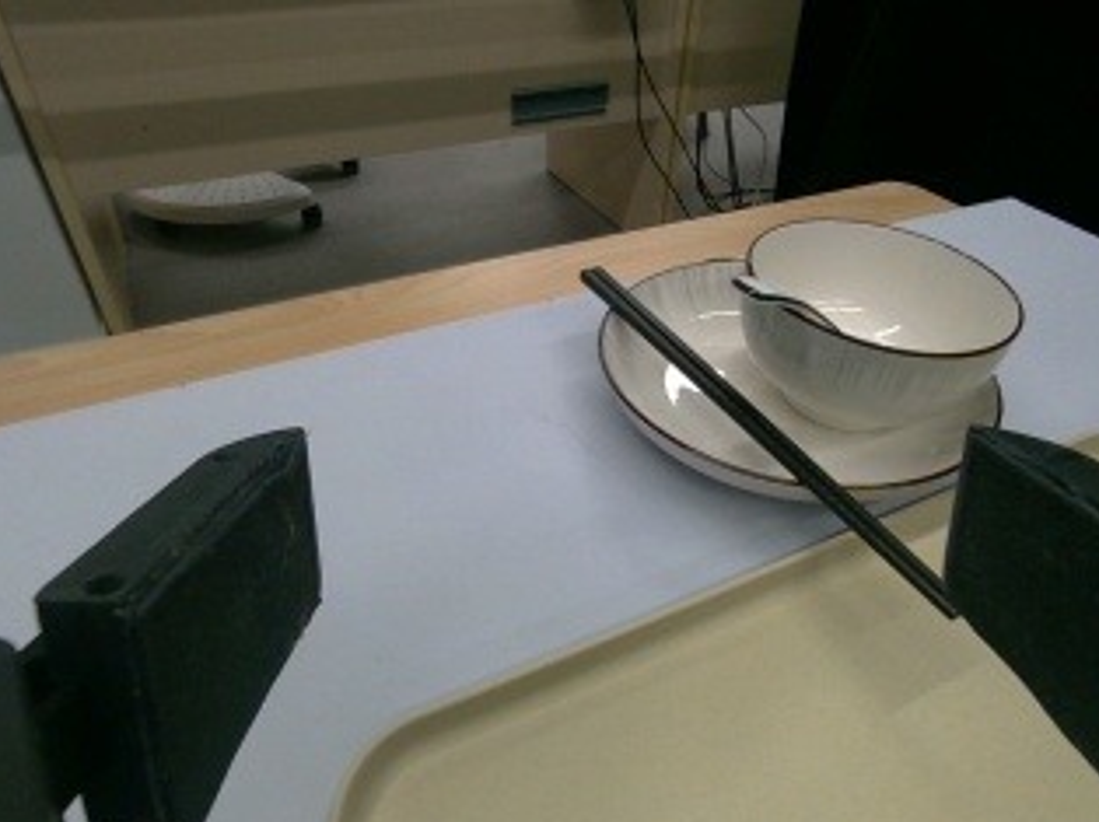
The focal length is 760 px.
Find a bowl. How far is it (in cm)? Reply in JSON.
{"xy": [876, 369], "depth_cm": 28.7}
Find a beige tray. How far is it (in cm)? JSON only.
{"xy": [796, 708], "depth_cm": 24.3}
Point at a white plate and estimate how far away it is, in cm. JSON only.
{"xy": [883, 463], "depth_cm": 32.5}
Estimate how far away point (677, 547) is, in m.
0.298
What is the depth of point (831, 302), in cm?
37.0
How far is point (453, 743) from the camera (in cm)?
23.0
